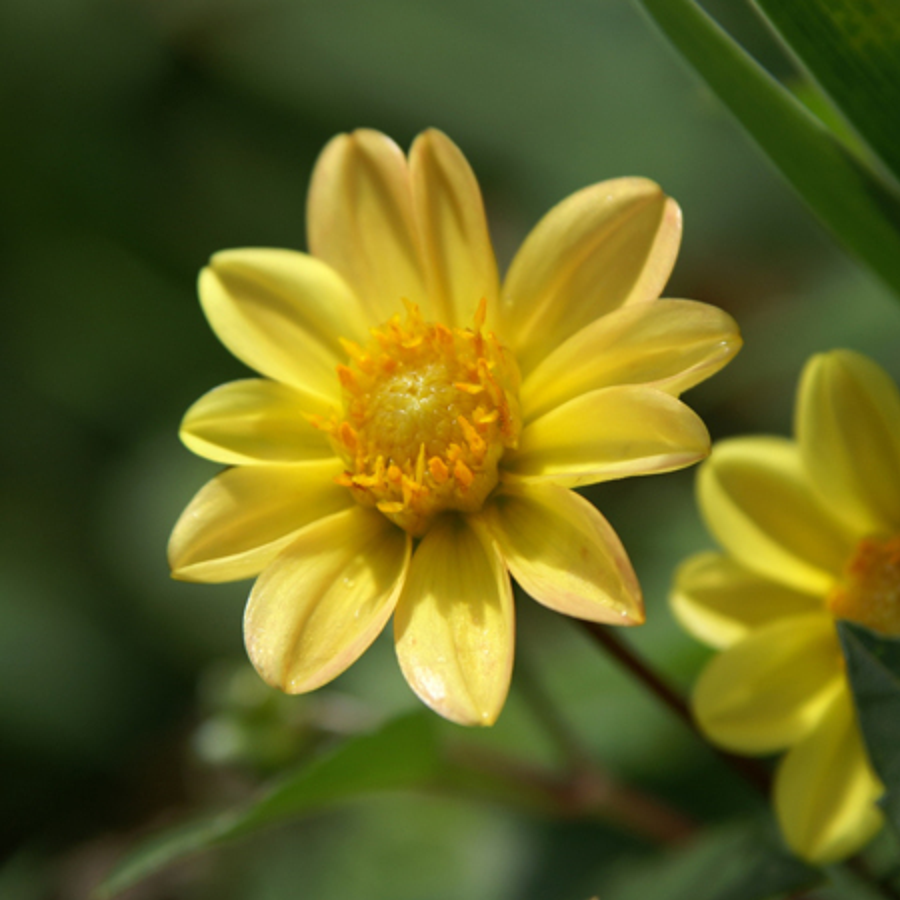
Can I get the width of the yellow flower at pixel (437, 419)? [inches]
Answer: 2 in
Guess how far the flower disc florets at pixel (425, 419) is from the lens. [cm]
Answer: 15 cm
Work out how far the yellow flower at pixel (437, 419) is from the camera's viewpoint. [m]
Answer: 0.15 m
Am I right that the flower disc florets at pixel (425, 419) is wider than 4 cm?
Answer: No
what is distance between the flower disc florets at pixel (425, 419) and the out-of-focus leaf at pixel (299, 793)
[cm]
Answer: 4 cm
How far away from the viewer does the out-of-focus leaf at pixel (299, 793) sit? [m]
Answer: 0.16 m
